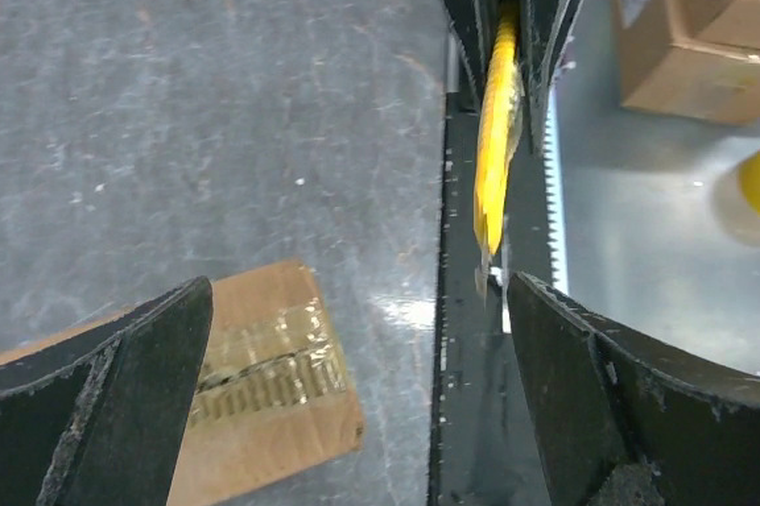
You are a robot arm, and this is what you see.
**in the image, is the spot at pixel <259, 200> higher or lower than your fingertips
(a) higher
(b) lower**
a

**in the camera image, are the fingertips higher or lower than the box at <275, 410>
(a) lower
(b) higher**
b

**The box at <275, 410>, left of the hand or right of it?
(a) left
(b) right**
a

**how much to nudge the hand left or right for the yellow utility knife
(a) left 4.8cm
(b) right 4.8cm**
b

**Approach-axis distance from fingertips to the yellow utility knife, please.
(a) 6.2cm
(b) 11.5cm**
a

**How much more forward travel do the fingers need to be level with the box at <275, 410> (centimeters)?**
1.1cm

